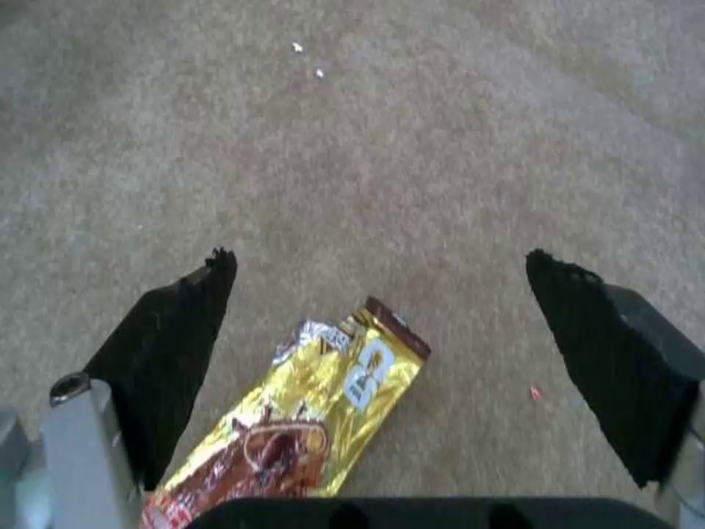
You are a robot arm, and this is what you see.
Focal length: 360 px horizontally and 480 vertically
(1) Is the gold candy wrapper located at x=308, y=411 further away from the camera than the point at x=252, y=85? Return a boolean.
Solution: false
